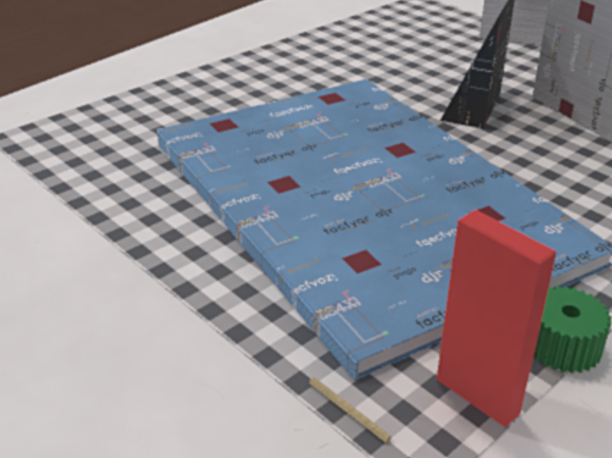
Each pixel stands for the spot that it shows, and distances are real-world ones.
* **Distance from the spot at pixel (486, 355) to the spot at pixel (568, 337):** 51 mm
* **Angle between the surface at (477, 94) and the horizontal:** 90°
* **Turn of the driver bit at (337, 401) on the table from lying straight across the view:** 46°
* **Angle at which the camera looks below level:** 36°
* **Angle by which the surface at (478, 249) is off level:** 90°
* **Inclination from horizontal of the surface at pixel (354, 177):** 0°
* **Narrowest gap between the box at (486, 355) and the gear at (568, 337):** 33 mm
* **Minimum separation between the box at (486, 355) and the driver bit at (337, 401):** 40 mm
